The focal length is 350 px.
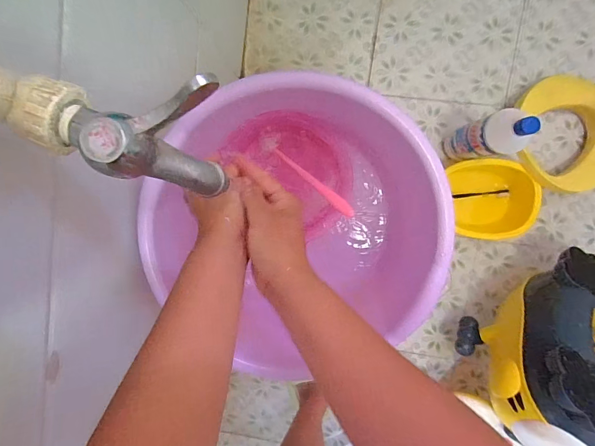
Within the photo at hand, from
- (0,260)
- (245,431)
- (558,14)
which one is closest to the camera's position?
(0,260)

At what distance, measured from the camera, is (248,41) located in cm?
82.9

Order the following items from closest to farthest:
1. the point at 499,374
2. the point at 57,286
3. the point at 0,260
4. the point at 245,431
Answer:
the point at 0,260 < the point at 57,286 < the point at 499,374 < the point at 245,431

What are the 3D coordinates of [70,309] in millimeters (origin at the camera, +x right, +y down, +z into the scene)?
(-211, 80, 313)

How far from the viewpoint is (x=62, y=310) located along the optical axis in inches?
11.81

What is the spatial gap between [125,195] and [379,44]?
70.1 cm

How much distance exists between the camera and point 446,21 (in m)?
0.829

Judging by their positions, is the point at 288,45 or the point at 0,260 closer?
the point at 0,260

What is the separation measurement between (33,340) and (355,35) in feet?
2.769

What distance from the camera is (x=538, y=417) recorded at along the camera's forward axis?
60.3 cm

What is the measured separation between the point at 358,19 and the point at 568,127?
1.733 feet

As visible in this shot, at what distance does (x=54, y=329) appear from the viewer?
29.4 centimetres

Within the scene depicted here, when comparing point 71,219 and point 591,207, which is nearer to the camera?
point 71,219

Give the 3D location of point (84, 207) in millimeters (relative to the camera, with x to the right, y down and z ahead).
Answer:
(-198, -14, 315)

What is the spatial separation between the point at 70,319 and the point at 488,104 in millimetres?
900

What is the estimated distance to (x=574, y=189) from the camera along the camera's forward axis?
0.838 metres

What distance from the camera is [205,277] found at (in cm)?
27.7

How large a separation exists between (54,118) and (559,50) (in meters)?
1.013

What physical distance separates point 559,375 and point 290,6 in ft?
2.899

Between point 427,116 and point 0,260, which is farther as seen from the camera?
point 427,116

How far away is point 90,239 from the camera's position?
32.8cm

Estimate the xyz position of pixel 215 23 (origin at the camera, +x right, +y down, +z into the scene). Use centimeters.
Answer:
(-17.5, -41.6, 72.9)

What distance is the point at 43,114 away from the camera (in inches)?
6.81
